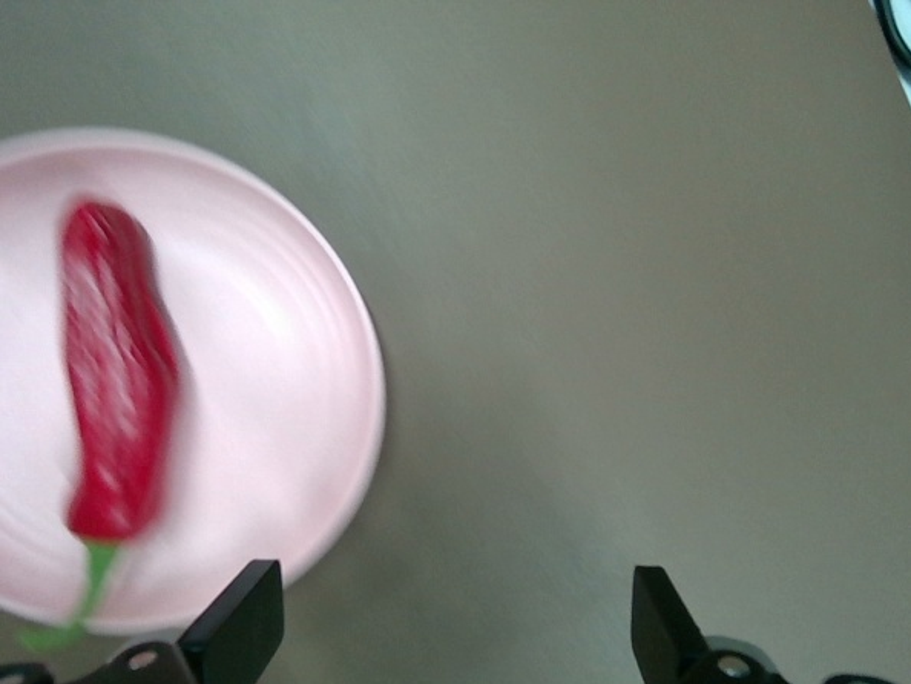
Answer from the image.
Which half of the picture (right or left) would you mask so that the part of the pink plate at pixel (281,422) stays visible? Return JSON. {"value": "right"}
If the pink plate at pixel (281,422) were knocked straight sideways toward the closer of the photo's left and right edges, which edge would it head for, right or left? Return JSON. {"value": "left"}
